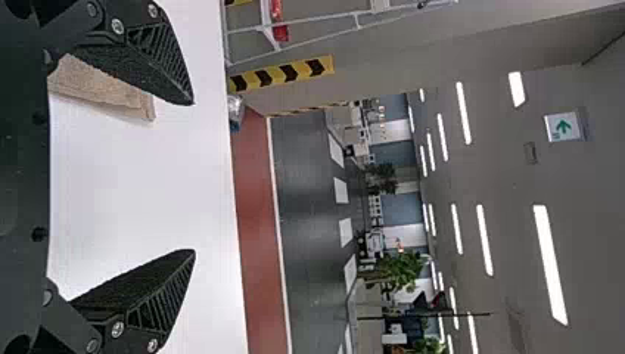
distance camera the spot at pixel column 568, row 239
Approx. 3.08m
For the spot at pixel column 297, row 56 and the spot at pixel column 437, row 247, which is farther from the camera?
The spot at pixel column 437, row 247
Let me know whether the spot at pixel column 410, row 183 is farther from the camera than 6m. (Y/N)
Y
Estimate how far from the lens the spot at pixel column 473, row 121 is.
Approx. 5.71m
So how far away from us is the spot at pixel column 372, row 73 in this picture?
Approx. 2.30m
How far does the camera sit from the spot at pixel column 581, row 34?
Approx. 2.06m
